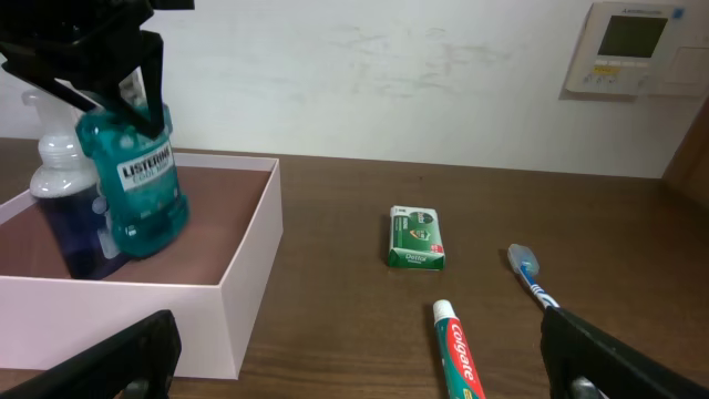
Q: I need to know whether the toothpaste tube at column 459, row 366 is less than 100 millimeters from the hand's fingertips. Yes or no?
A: no
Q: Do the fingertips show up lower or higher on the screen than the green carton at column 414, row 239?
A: lower
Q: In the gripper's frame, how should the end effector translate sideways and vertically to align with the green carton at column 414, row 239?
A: right 0.07 meters, then down 0.13 meters
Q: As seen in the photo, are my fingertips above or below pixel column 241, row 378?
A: above
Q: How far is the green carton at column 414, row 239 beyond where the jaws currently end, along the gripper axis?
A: about 0.26 meters
